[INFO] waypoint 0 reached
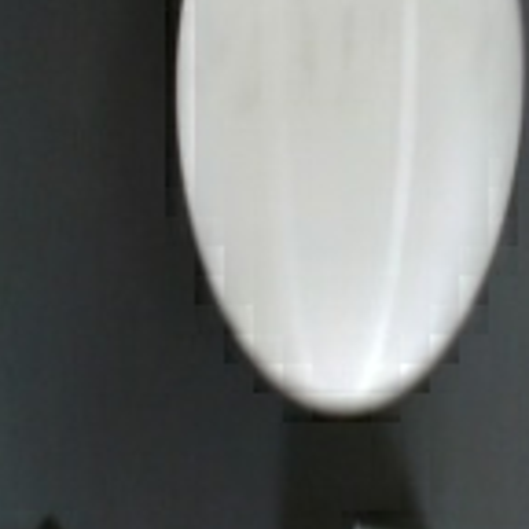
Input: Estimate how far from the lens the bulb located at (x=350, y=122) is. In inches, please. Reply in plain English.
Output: The bulb located at (x=350, y=122) is at a depth of 3.3 inches.
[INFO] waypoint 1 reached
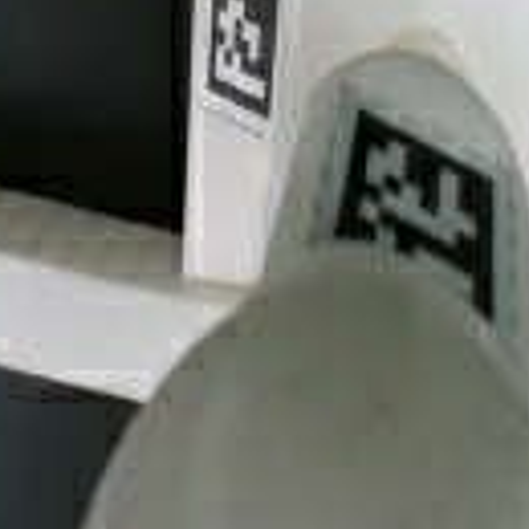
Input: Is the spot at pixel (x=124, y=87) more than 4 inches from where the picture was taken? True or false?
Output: True.
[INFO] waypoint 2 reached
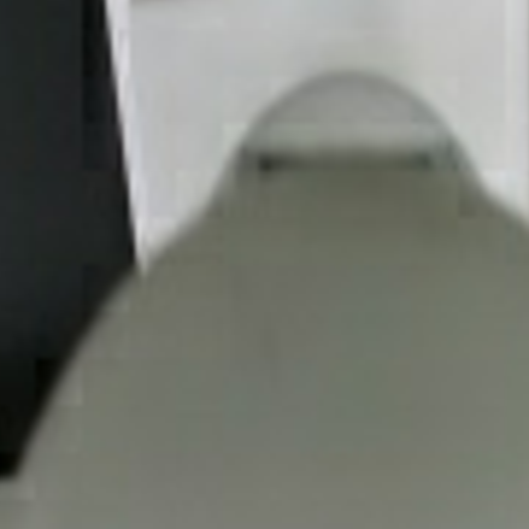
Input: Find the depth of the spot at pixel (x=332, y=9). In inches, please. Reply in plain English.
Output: The spot at pixel (x=332, y=9) lies at roughly 5.1 inches from the camera.
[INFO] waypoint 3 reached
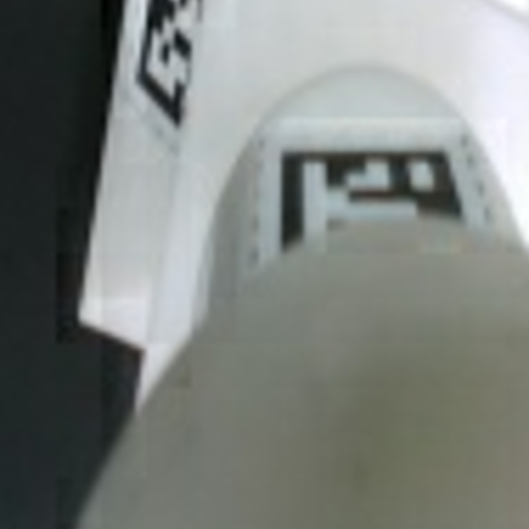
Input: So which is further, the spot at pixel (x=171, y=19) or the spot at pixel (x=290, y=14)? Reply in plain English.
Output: As for the spot at pixel (x=171, y=19) and the spot at pixel (x=290, y=14), the farther away is the spot at pixel (x=171, y=19).
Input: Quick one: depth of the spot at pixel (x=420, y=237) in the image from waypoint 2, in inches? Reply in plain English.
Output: The spot at pixel (x=420, y=237) in the image from waypoint 2 is at a depth of 2.7 inches.
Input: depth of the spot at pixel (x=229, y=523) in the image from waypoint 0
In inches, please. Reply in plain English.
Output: In camera coordinates, the spot at pixel (x=229, y=523) in the image from waypoint 0 has a depth of 5.7 inches.
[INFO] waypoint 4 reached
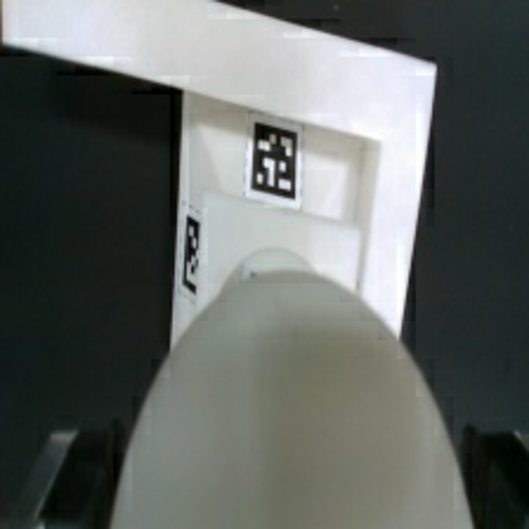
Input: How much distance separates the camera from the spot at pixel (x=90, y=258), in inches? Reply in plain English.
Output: The spot at pixel (x=90, y=258) lies at roughly 7.5 inches from the camera.
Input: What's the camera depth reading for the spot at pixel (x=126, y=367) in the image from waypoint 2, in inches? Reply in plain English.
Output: The distance from the camera to the spot at pixel (x=126, y=367) in the image from waypoint 2 comes out to 2.7 inches.
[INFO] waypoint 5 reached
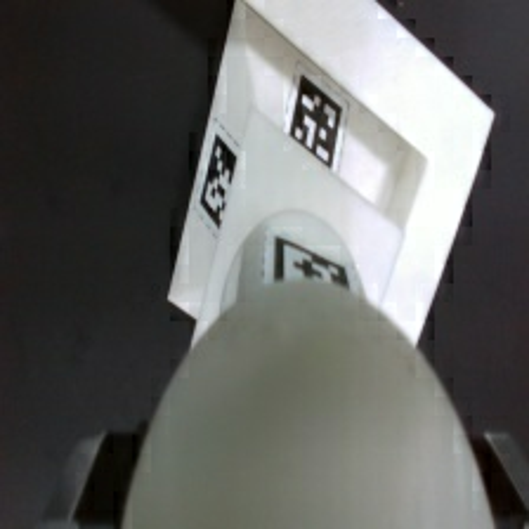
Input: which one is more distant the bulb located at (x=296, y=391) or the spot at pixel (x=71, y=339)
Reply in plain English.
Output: Ranking the bulb located at (x=296, y=391) and the spot at pixel (x=71, y=339) by depth, the farther comes out as the spot at pixel (x=71, y=339).
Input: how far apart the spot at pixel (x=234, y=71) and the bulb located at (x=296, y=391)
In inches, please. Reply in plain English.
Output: Measured in 3D, the distance from the spot at pixel (x=234, y=71) to the bulb located at (x=296, y=391) is 4.6 inches.
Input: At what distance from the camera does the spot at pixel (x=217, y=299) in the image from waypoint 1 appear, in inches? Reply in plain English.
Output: The camera sees the spot at pixel (x=217, y=299) in the image from waypoint 1 at a depth of 7.3 inches.
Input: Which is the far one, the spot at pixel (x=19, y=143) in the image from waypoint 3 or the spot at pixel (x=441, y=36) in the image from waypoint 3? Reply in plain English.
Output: Of the spot at pixel (x=19, y=143) in the image from waypoint 3 and the spot at pixel (x=441, y=36) in the image from waypoint 3, the one with the larger depth is the spot at pixel (x=19, y=143) in the image from waypoint 3.
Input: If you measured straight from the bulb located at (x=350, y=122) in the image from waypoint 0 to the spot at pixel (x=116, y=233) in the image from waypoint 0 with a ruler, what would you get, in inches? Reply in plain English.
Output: From the bulb located at (x=350, y=122) in the image from waypoint 0 to the spot at pixel (x=116, y=233) in the image from waypoint 0 it is 2.9 inches.
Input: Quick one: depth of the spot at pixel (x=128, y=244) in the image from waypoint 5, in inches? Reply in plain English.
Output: Looking through the camera, the spot at pixel (x=128, y=244) in the image from waypoint 5 is about 7.5 inches away.
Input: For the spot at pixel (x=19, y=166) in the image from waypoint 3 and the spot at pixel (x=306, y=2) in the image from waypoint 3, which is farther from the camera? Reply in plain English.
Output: Of the pair the spot at pixel (x=19, y=166) in the image from waypoint 3 and the spot at pixel (x=306, y=2) in the image from waypoint 3, the one farther out is the spot at pixel (x=19, y=166) in the image from waypoint 3.
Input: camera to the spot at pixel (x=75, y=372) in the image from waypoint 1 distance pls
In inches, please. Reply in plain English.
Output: The spot at pixel (x=75, y=372) in the image from waypoint 1 lies at roughly 7.4 inches from the camera.
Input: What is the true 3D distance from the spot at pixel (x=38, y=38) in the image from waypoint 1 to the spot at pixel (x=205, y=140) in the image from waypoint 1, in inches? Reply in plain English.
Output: In the real scene, the spot at pixel (x=38, y=38) in the image from waypoint 1 and the spot at pixel (x=205, y=140) in the image from waypoint 1 are separated by 2.3 inches, point to point.
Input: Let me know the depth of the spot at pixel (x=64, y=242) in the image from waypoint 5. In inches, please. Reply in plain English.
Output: Relative to the camera, the spot at pixel (x=64, y=242) in the image from waypoint 5 sits at a depth of 7.4 inches.
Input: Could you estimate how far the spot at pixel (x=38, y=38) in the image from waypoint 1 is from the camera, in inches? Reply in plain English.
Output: The spot at pixel (x=38, y=38) in the image from waypoint 1 has a depth from the camera of 7.9 inches.
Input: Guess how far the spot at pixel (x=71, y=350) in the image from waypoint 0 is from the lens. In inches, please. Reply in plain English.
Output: The depth of the spot at pixel (x=71, y=350) in the image from waypoint 0 is 5.6 inches.
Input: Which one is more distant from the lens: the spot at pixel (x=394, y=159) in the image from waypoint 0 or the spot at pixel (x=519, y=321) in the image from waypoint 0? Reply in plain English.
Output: Between the spot at pixel (x=394, y=159) in the image from waypoint 0 and the spot at pixel (x=519, y=321) in the image from waypoint 0, the more distant from the lens is the spot at pixel (x=519, y=321) in the image from waypoint 0.
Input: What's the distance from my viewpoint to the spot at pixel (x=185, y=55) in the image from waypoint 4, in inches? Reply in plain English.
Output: The spot at pixel (x=185, y=55) in the image from waypoint 4 appears at a camera distance of 5.9 inches.
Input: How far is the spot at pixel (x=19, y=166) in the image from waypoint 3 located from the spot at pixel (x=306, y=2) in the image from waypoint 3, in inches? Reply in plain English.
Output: Between the spot at pixel (x=19, y=166) in the image from waypoint 3 and the spot at pixel (x=306, y=2) in the image from waypoint 3, the distance is 3.7 inches.
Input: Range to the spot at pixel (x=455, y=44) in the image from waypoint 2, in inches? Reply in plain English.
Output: The distance from the camera to the spot at pixel (x=455, y=44) in the image from waypoint 2 comes out to 5.1 inches.
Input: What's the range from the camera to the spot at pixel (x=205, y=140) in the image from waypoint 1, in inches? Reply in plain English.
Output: Looking through the camera, the spot at pixel (x=205, y=140) in the image from waypoint 1 is about 7.3 inches away.
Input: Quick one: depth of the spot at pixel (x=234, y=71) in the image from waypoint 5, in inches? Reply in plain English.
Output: The spot at pixel (x=234, y=71) in the image from waypoint 5 has a depth from the camera of 6.5 inches.
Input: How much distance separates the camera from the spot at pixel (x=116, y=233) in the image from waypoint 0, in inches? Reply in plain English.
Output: The distance between the lens and the spot at pixel (x=116, y=233) in the image from waypoint 0 is 5.5 inches.
